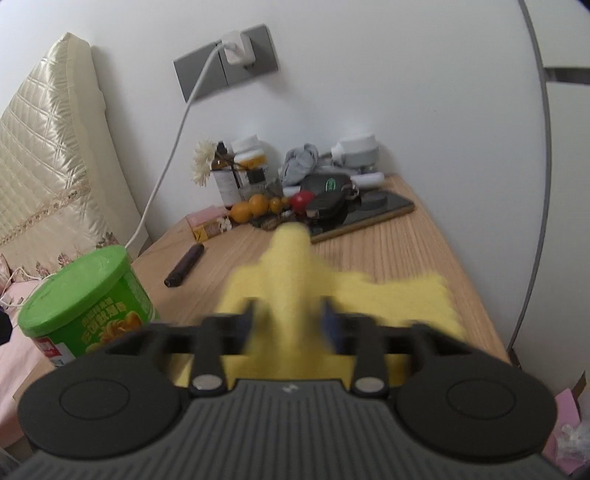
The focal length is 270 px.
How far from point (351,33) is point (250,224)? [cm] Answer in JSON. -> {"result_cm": 32.4}
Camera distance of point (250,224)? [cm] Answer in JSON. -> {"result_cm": 36.5}
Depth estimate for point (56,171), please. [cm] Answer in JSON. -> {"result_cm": 36.7}
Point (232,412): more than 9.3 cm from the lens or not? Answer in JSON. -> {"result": false}
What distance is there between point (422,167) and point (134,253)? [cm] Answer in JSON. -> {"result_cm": 54.4}
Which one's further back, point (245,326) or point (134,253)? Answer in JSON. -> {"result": "point (134,253)"}
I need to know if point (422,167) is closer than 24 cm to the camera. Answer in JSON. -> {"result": false}
